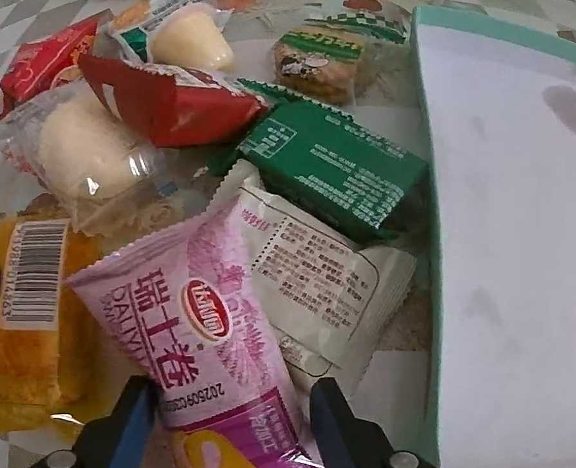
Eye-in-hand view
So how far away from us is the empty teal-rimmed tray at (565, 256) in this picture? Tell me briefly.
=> It's roughly 0.152 meters from the lens.
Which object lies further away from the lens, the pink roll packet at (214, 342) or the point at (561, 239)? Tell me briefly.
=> Probably the point at (561, 239).
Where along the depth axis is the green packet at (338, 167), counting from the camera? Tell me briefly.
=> Looks like 0.150 meters.
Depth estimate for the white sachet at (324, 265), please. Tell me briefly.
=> Approximately 0.142 meters.
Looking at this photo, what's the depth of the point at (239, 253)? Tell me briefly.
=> Around 0.113 meters.
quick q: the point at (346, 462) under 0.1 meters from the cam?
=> Yes
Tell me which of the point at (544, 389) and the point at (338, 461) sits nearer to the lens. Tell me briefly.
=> That's the point at (338, 461).
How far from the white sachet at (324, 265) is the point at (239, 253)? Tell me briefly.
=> Somewhere around 0.040 meters.
